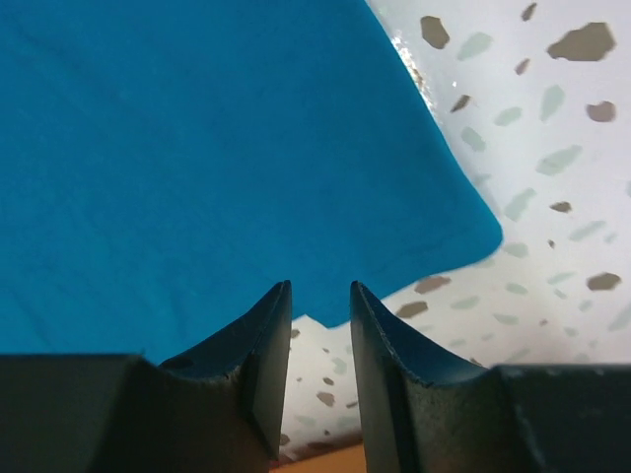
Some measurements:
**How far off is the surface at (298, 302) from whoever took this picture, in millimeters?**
approximately 234 millimeters

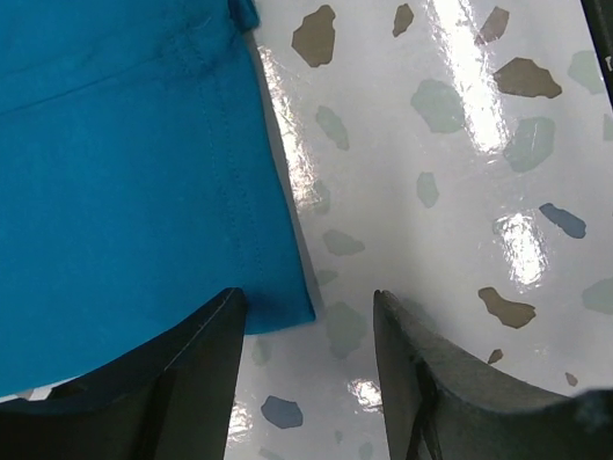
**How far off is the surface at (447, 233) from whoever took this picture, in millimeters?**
approximately 147 millimeters

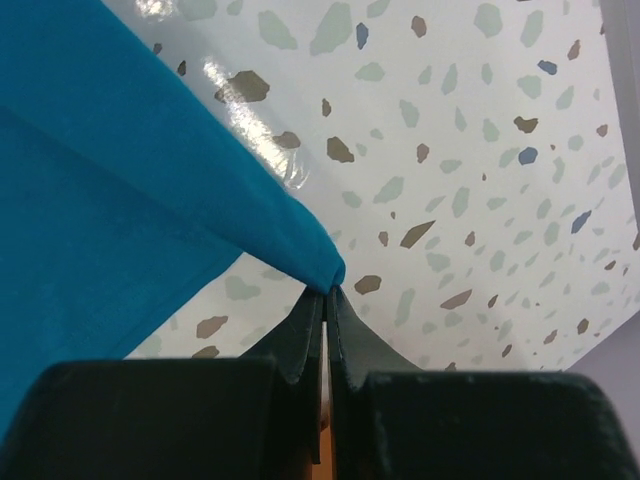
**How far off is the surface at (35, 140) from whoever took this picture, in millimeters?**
approximately 155 millimeters

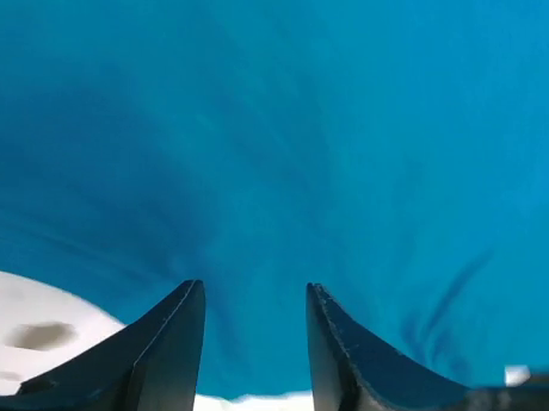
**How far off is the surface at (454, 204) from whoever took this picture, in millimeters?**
approximately 233 millimeters

